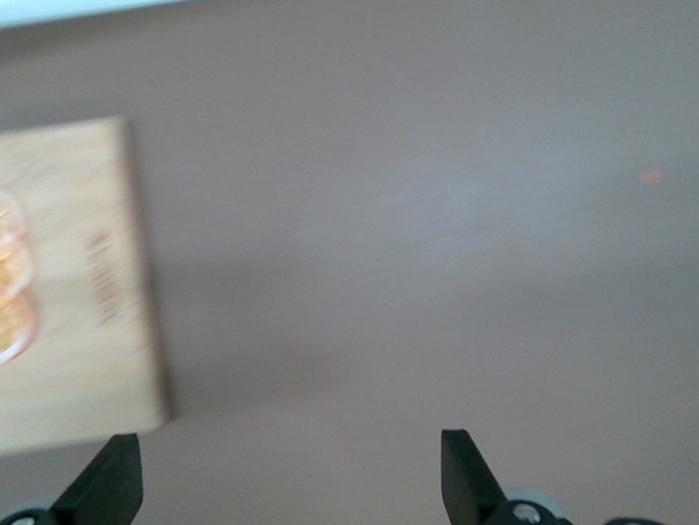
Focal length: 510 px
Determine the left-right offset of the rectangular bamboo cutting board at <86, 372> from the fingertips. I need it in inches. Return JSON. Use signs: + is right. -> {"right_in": -6.6}
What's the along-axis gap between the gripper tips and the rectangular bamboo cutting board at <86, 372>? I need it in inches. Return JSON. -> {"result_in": 8.6}
